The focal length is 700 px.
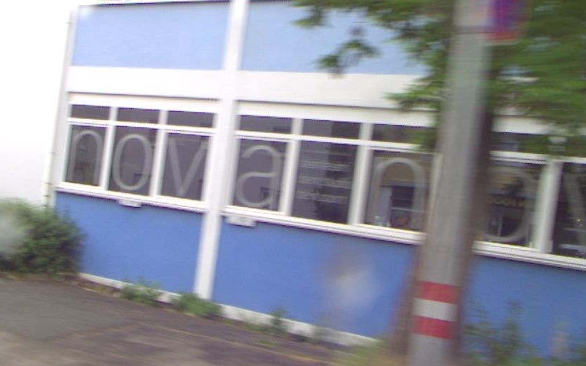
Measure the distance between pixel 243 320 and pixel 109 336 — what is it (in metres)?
4.70

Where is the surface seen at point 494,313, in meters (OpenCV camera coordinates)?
(2.95, 1.88, 10.74)

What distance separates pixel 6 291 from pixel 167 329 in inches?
116

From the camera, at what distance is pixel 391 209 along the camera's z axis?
2156 centimetres

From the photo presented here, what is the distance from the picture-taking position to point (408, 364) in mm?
6755

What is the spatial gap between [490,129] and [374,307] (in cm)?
535

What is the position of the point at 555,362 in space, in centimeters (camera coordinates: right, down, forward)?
(340, 228, 951)

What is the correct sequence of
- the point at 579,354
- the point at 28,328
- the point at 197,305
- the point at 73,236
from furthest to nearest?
the point at 73,236, the point at 197,305, the point at 579,354, the point at 28,328

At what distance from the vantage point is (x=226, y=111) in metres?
12.9

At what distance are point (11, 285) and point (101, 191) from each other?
3.39 metres

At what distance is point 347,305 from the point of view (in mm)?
11674

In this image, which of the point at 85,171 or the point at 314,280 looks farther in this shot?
the point at 85,171

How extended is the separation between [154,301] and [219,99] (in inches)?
148

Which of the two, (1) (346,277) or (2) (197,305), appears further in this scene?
(2) (197,305)

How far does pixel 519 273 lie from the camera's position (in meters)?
10.7

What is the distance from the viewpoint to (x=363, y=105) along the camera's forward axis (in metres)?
11.8

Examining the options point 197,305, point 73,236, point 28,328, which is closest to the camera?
point 28,328

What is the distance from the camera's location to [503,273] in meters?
10.7

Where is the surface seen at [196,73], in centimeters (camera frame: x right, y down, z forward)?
(-184, -198, 1326)

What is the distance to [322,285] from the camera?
39.0 ft

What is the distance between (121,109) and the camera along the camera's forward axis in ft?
46.0

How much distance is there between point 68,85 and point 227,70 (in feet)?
12.7
